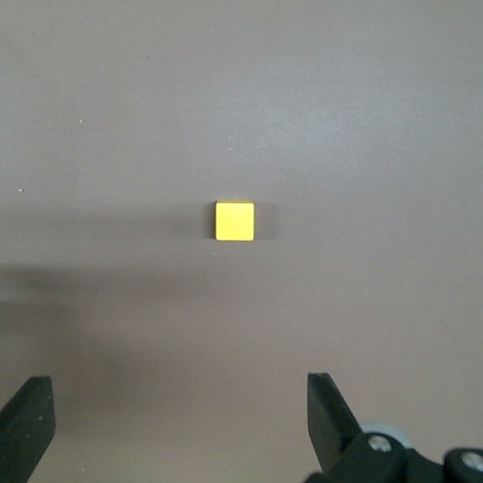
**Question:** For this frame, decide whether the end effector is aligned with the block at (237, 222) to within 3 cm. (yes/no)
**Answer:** no

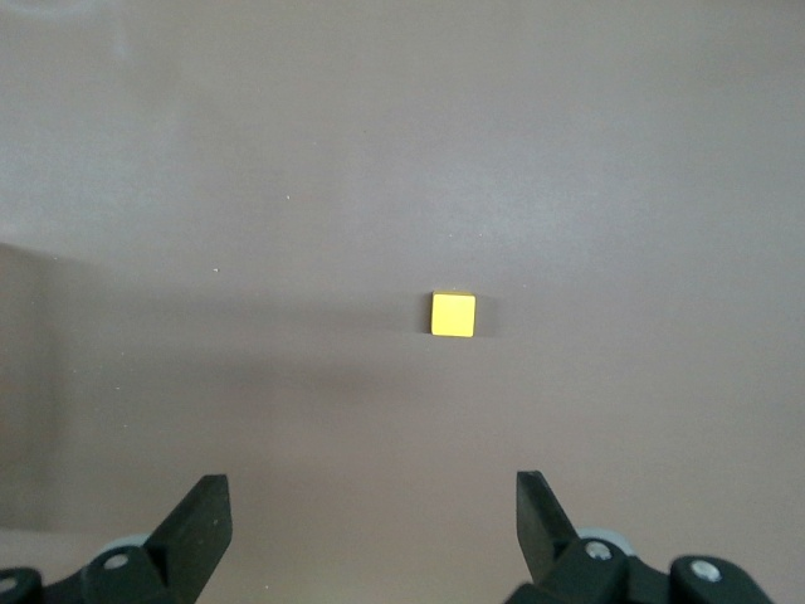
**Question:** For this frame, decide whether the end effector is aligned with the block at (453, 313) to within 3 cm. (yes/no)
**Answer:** no

